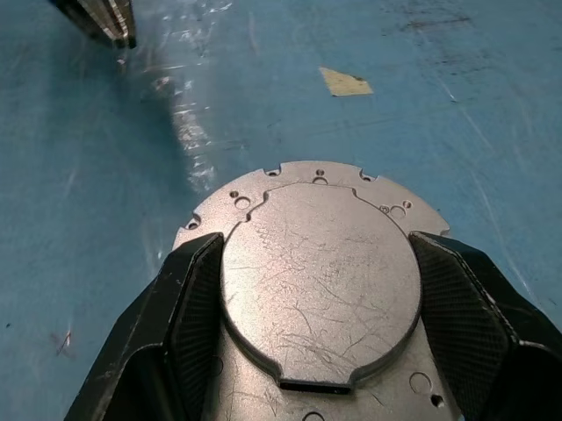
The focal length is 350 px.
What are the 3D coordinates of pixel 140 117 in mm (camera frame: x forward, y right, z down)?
(185, -73, -51)

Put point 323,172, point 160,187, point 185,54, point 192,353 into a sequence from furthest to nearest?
point 185,54 → point 160,187 → point 323,172 → point 192,353

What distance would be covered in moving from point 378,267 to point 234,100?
0.452ft

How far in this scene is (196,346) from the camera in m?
0.074

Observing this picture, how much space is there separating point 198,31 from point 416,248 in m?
0.209

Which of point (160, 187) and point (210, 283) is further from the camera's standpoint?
point (160, 187)

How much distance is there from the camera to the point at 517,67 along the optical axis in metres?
0.217

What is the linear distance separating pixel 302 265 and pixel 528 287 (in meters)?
0.106

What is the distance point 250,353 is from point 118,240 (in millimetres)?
89

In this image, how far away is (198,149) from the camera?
0.568 feet

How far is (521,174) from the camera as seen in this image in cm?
16.9

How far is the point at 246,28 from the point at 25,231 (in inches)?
7.13

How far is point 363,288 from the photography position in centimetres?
8.8

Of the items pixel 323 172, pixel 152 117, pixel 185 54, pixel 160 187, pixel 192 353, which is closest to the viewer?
pixel 192 353

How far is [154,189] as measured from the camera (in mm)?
159

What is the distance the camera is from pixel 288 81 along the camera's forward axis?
0.670 ft

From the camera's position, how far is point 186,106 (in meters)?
0.190

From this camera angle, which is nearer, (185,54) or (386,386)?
(386,386)

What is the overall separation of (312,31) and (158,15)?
4.25 inches

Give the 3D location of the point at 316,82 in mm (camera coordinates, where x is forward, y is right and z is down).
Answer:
(204, 24, -77)

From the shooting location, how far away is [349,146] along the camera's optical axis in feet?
0.579

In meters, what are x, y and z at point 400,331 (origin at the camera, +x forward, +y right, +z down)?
(0.081, 0.029, 0.029)

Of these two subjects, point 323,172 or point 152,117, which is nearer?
point 323,172
